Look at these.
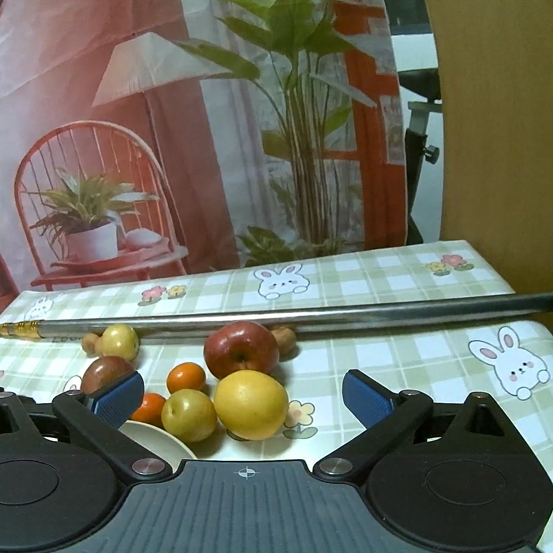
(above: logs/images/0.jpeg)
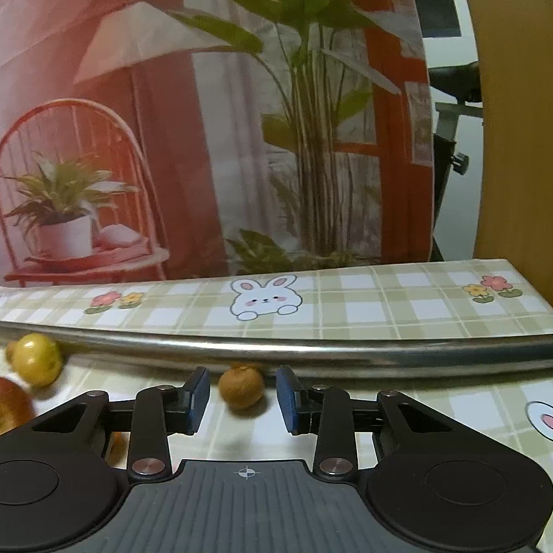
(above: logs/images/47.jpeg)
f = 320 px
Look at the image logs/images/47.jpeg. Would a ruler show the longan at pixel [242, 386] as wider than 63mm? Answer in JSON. {"answer": false}
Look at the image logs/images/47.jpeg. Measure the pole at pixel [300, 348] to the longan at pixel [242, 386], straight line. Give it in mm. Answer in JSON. {"answer_mm": 48}
